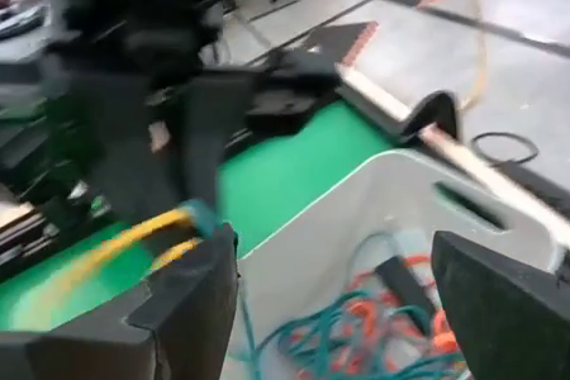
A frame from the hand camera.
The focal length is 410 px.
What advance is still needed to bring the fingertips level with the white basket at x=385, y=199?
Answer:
20.3 cm.
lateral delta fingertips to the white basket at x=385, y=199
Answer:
Right by 5.8 cm.
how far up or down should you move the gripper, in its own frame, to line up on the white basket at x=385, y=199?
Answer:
Down by 7.7 cm.
